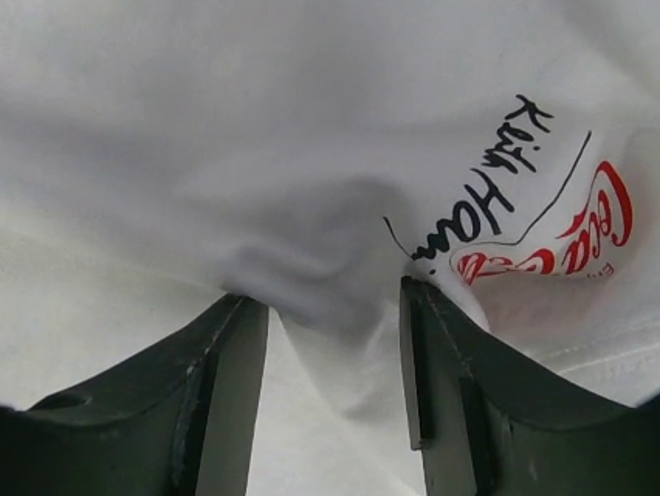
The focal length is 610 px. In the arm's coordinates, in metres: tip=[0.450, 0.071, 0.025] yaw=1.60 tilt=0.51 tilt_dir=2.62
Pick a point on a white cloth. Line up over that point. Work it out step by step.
White cloth: pixel (154, 81)
Going straight down, the gripper lands at: (323, 274)
Offset right in the image ≈ -0.036 m
Offset up in the image ≈ 0.052 m
Image right, in the arm's axes = (cos(yaw), sin(yaw)) = (cos(1.60), sin(1.60)) = (-0.029, 1.000)
Image up, in the arm's axes = (-sin(yaw), cos(yaw)) = (-1.000, -0.029)
Move = offset right * image right + offset up * image up = -0.036 * (-0.029, 1.000) + 0.052 * (-1.000, -0.029) = (-0.051, -0.038) m
New position = tip + move = (0.450, 0.071) + (-0.051, -0.038) = (0.399, 0.033) m
Distance to move = sqrt((-0.051)^2 + (-0.038)^2) = 0.064 m
Already lined up (within 0.02 m)? 0.064 >= 0.02, so no
